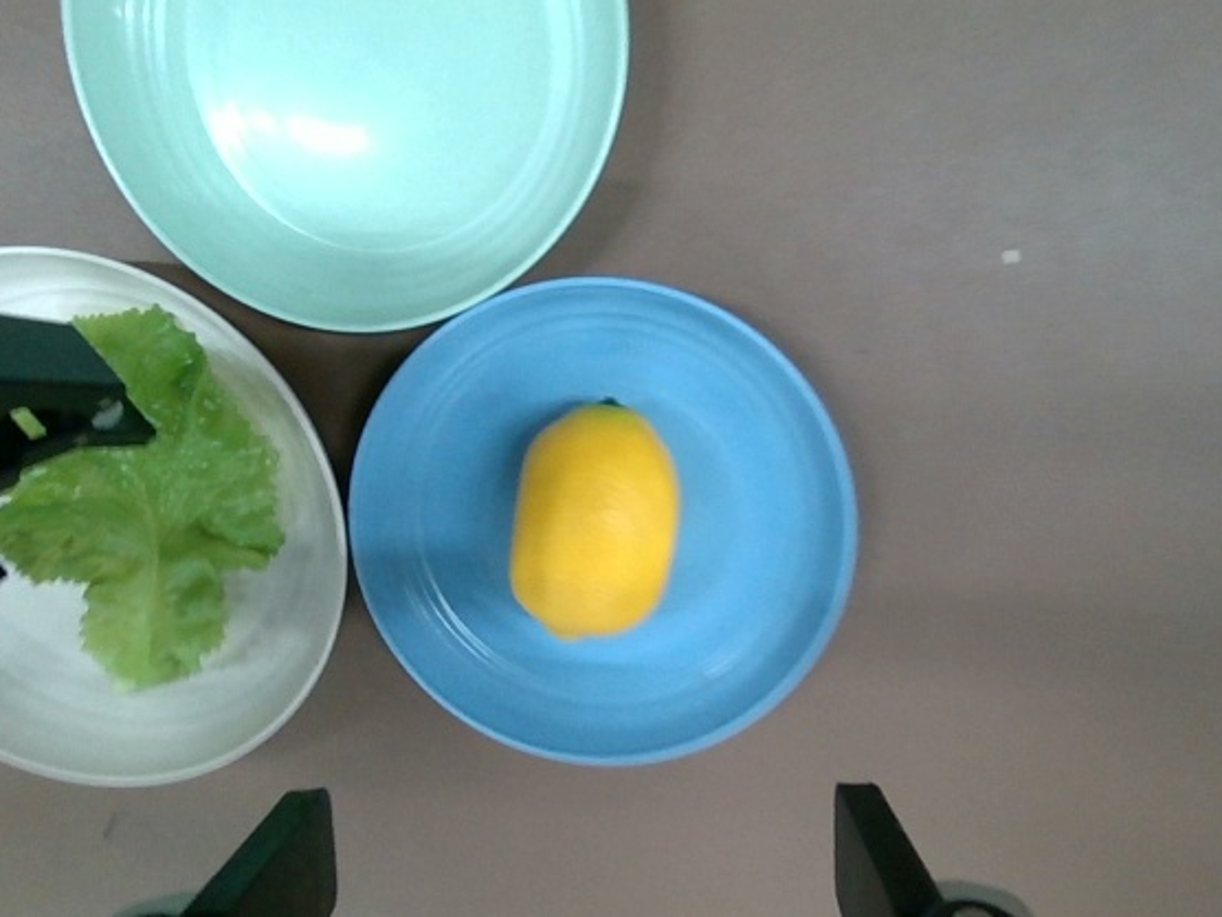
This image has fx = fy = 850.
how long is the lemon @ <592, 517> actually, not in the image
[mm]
I'd guess 84 mm.

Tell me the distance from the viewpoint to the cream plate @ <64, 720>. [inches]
Close to 14.4 in.

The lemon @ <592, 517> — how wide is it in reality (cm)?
5.7 cm or so.

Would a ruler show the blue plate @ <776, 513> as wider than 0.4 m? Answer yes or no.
no

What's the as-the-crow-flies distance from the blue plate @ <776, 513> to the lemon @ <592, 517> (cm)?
Roughly 8.7 cm in a straight line.

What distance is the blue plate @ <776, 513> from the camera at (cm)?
Approximately 33.9 cm.

